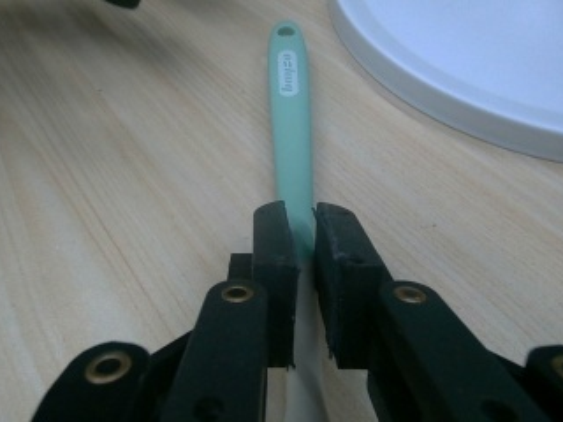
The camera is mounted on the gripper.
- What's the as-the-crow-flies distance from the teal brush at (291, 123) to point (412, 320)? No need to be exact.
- 71 mm
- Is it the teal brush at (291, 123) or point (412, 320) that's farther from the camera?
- the teal brush at (291, 123)
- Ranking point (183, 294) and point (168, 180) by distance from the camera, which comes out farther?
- point (168, 180)
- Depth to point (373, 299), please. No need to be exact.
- 72 mm
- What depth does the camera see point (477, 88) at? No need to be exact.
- 140 mm
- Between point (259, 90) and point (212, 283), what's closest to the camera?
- point (212, 283)
